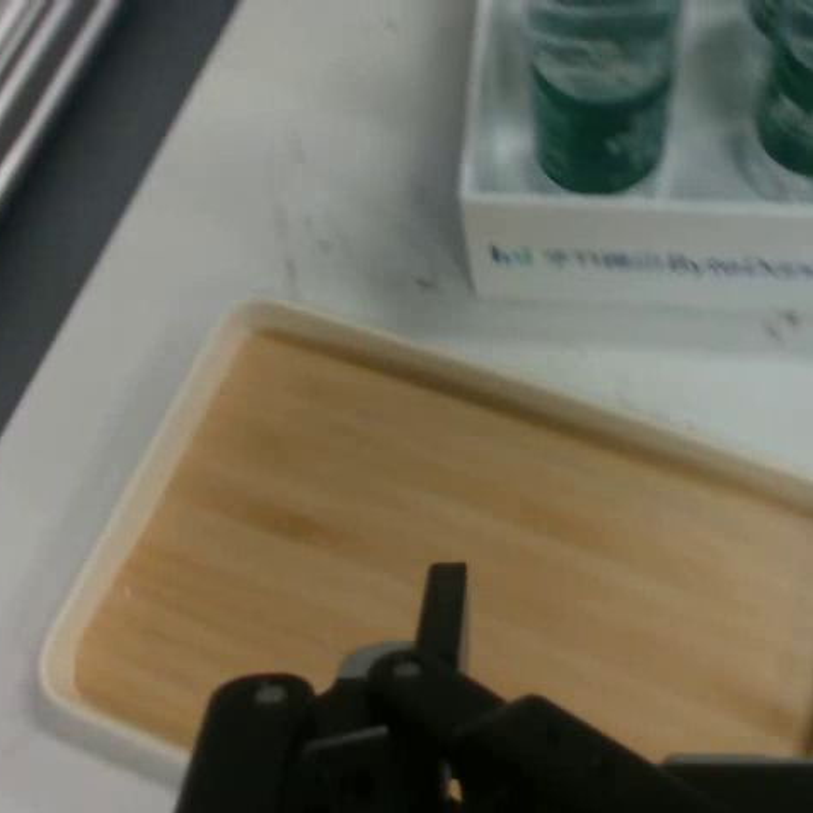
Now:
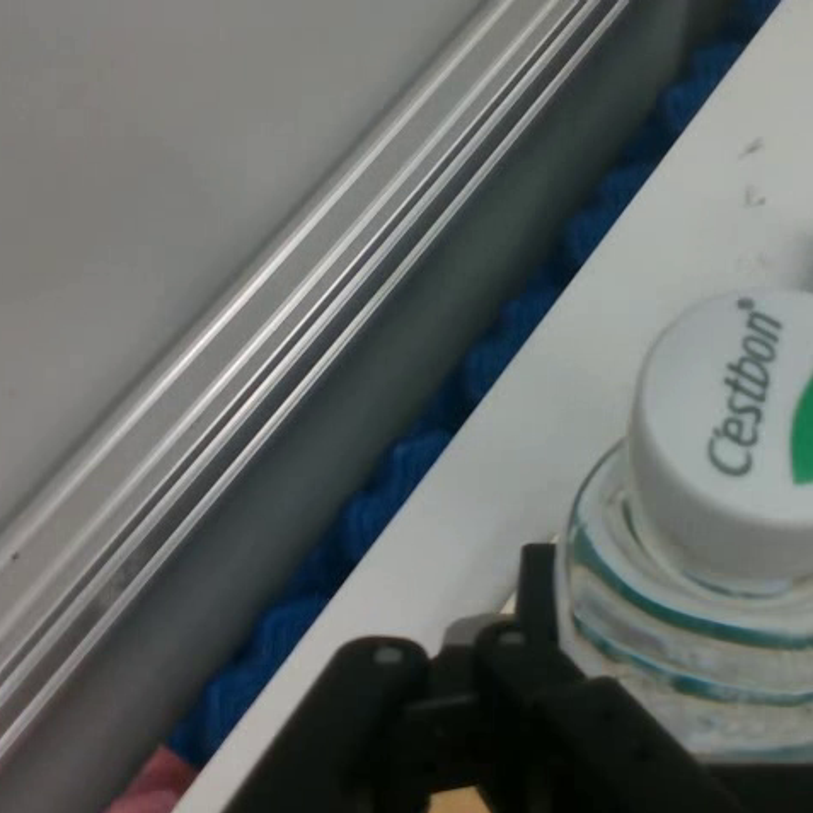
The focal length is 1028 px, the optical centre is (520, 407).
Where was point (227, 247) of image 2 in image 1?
out of view
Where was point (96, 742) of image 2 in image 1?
out of view
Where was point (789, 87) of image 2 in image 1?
out of view
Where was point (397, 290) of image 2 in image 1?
[42, 139]
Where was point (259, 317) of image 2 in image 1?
out of view
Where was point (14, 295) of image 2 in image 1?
out of view
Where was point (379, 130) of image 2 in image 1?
out of view
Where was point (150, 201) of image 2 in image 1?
out of view
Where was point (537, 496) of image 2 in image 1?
[189, 309]
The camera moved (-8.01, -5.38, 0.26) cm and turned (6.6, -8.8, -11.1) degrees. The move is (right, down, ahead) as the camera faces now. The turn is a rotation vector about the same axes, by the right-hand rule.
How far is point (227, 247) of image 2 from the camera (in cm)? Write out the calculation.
Same point in image 1: out of view, so can't triangulate
Estimated depth ≈ 62.0 cm
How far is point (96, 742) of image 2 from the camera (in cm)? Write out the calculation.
Same point in image 1: out of view, so can't triangulate
Estimated depth ≈ 63.7 cm
